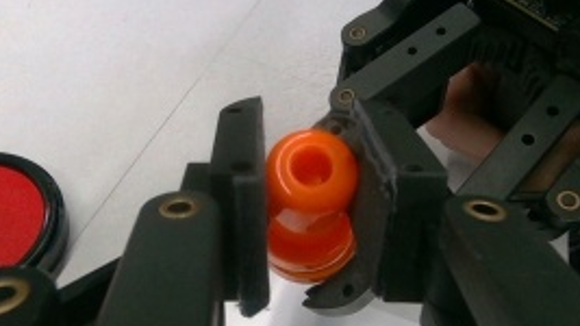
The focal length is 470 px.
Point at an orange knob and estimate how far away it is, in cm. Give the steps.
Position in the image: (309, 159)
Edge pixels: (312, 131), (312, 281)
Size in pixels = 281 - 131 = 150 px
True size ≈ 3.4 cm
Depth = focal length · true size / size in pixels = 470 · 3.4 / 150 = 10.7 cm
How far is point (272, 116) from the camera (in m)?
0.24
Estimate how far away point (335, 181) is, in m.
0.10
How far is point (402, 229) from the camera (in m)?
0.08
